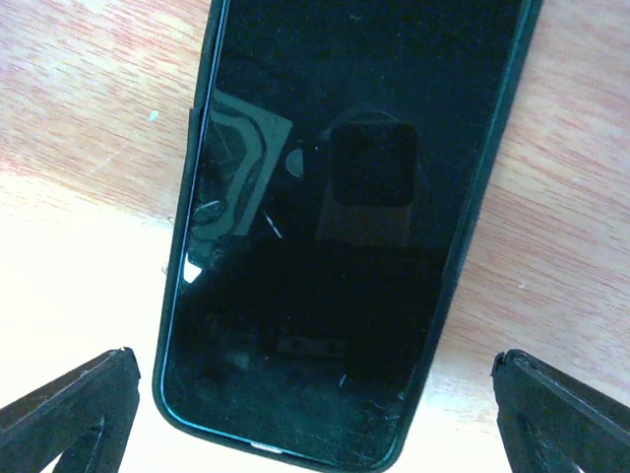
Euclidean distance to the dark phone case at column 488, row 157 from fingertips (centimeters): 6.8
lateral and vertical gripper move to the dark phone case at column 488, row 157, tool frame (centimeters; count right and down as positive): [4.2, -4.8]
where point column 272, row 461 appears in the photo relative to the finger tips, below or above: below
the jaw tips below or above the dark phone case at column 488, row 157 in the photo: below
